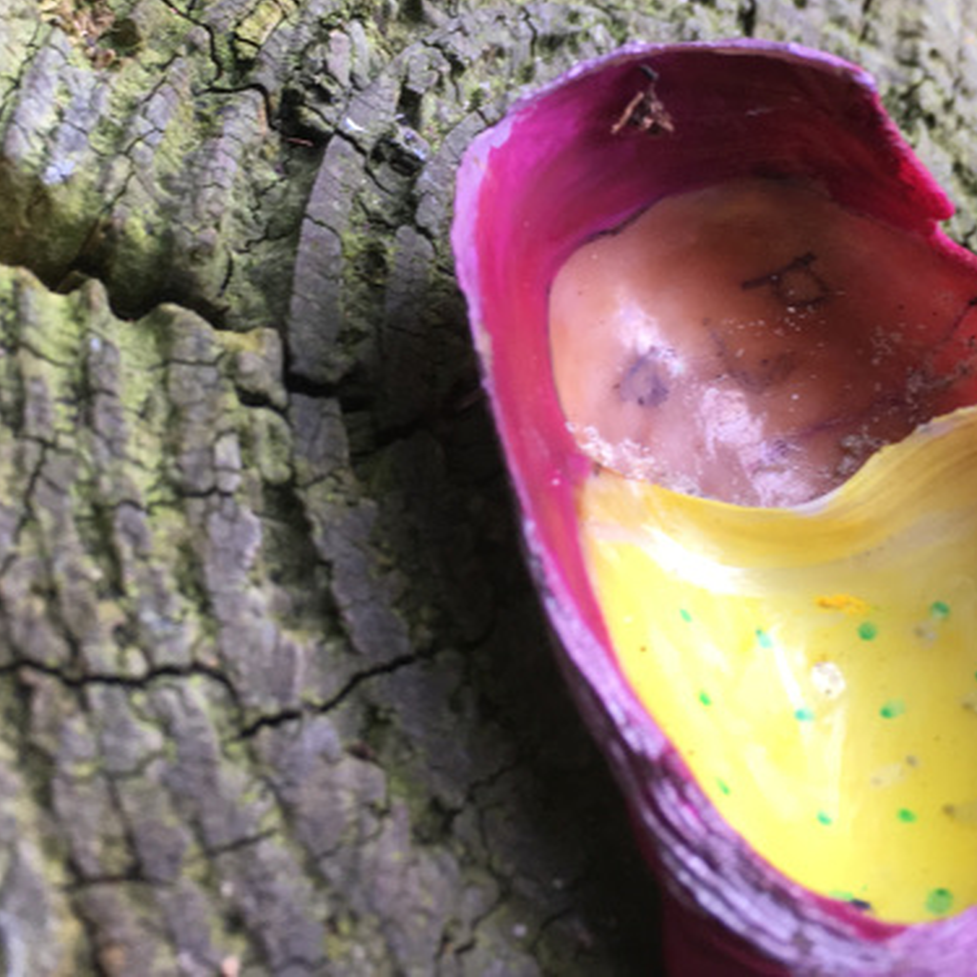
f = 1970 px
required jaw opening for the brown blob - 22mm.
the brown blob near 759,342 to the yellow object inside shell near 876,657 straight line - 19mm.
